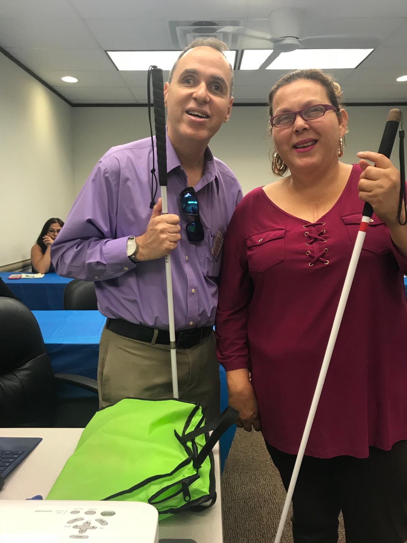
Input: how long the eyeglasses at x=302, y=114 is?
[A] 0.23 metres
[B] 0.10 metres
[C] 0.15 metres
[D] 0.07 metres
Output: [C]
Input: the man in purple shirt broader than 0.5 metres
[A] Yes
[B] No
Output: [B]
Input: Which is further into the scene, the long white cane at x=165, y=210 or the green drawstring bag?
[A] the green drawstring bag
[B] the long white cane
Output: [B]
